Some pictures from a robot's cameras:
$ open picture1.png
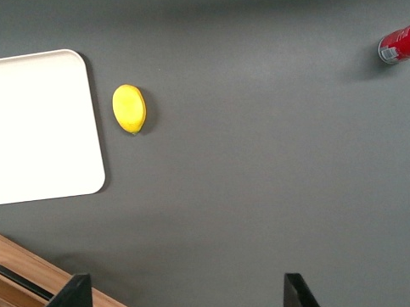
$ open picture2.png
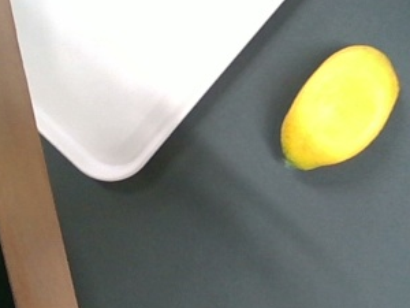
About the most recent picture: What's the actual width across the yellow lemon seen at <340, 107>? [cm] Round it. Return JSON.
{"answer_cm": 5}
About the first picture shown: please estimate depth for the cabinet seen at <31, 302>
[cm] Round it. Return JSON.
{"answer_cm": 55}
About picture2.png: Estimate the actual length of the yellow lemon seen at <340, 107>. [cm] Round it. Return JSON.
{"answer_cm": 9}
